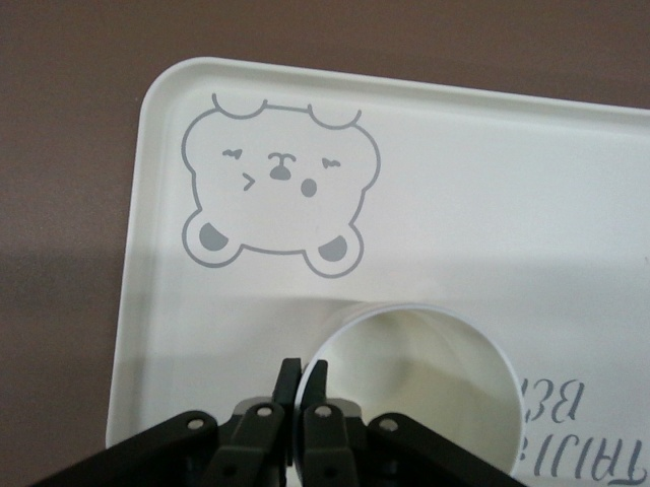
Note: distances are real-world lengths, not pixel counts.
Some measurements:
* **est. distance the spot at pixel (349, 210) to the spot at pixel (535, 471):** 17.4 cm
* **the spot at pixel (561, 158) range from camera:** 21.7 cm
* **spatial distance the spot at pixel (529, 431) to the spot at pixel (347, 260):** 13.6 cm
* **dist the spot at pixel (250, 56) to the spot at pixel (223, 269):** 11.5 cm
